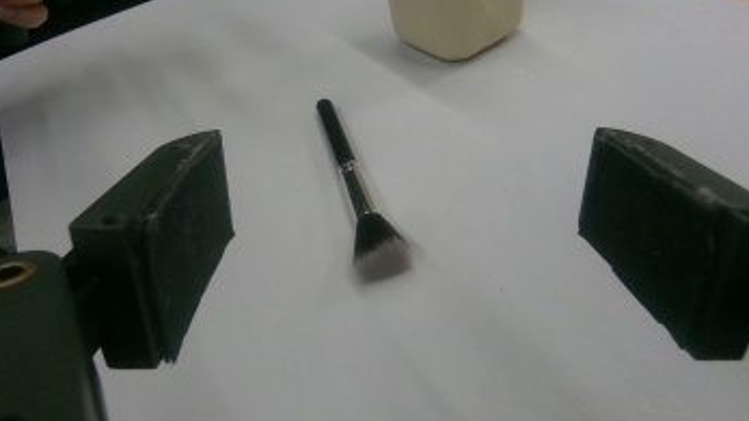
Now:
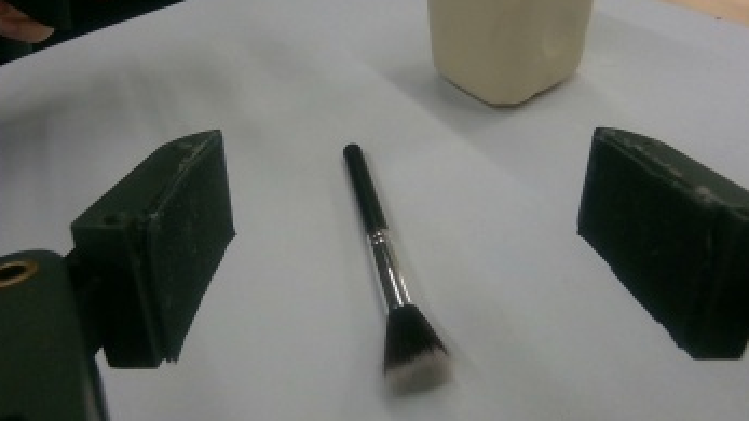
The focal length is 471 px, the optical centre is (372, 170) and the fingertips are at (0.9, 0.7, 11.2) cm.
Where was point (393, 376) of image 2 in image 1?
[361, 262]
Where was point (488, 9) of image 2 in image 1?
out of view
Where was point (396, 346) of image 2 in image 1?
[362, 240]
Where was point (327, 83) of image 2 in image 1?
[299, 53]
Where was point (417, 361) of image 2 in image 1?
[380, 248]
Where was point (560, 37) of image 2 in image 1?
out of view
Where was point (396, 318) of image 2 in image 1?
[362, 221]
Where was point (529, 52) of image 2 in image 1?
[473, 12]
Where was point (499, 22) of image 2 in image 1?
out of view
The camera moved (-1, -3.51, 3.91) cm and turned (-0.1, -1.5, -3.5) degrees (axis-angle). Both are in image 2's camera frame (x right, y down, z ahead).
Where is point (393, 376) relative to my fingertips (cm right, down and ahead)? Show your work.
Same point in image 1: (361, 262)
Lens distortion: small
Corrected for the turn = (361, 262) rotated by (0.1, 1.5, 3.5) degrees = (368, 261)
Shift in y = 261 - 376 = -115 px
Pixels from centre = 261 - 170 = 91 px
Depth = (focal length * move down - pixels from centre * move ahead) / shift = (471 * (-3.51) - 91 * 3.91) / (-115) = (-1653.21 - 355.81) / (-115) = -2009.02 / (-115) = 17.5 cm
Right of the camera = (x - centre x) * depth / focal length = (393 - 372) * 17.5 / 471 = 0.8 cm
Down from the camera = (y - centre y) * depth / focal length = (376 - 170) * 17.5 / 471 = 7.7 cm
From the fingertips = (right, down, depth) - fingertips = (0.8, 7.7, 17.5) - (0.9, 0.7, 11.2) = (-0.1, 7.0, 6.3) cm
Between the fingers? no
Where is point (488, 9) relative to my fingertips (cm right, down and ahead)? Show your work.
Same point in image 1: out of view, so can't triangulate
Depth ~ 26.0 cm
Right of the camera = (x - centre x) * depth / focal length = (488 - 372) * 26.0 / 471 = 6.4 cm
Down from the camera = (y - centre y) * depth / focal length = (9 - 170) * 26.0 / 471 = -8.9 cm
From the fingertips = (right, down, depth) - fingertips = (6.4, -8.9, 26.0) - (0.9, 0.7, 11.2) = (5.5, -9.6, 14.8) cm
Between the fingers? no
